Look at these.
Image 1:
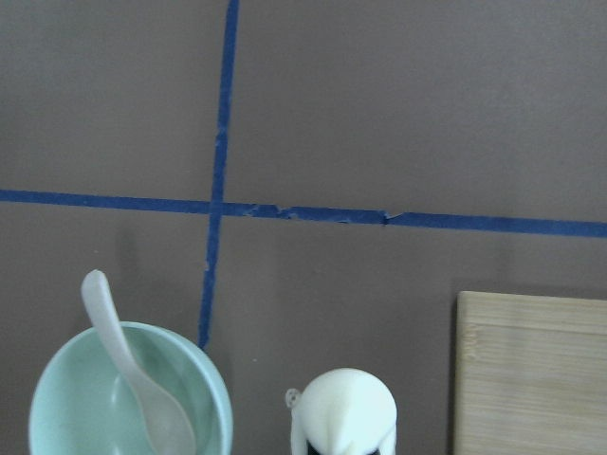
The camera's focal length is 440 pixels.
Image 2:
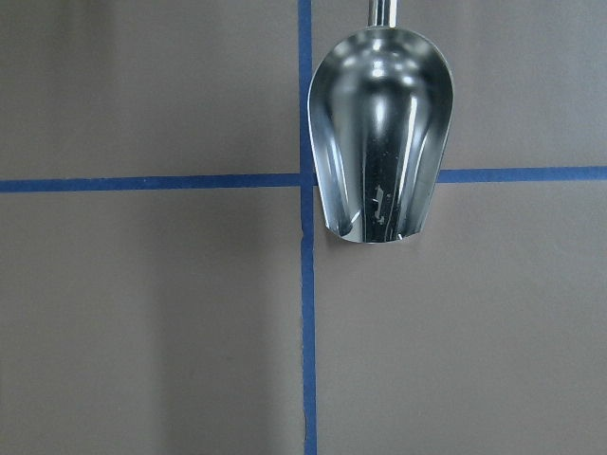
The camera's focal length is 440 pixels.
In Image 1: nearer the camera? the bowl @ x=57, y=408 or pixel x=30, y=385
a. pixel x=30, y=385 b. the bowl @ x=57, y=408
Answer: b. the bowl @ x=57, y=408
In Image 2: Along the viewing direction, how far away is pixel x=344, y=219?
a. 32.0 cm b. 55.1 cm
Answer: a. 32.0 cm
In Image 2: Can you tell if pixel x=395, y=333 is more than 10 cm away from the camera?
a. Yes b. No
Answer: a. Yes
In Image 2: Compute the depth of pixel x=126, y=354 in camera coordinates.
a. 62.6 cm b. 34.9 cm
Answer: b. 34.9 cm
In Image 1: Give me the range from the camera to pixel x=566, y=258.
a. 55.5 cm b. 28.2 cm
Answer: b. 28.2 cm
